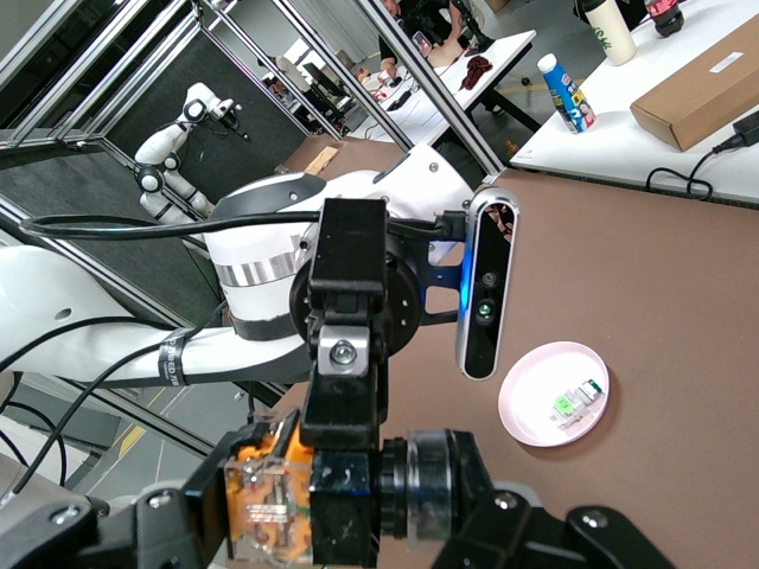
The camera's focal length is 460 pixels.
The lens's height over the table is 24.4 in.
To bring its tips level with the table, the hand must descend 20.3 in.
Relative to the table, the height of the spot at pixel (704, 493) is 0.0 in.
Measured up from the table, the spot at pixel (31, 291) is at 25.0 in.
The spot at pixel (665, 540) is 0.0 in above the table.
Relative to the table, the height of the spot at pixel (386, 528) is 20.6 in.
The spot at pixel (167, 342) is 21.2 in above the table.
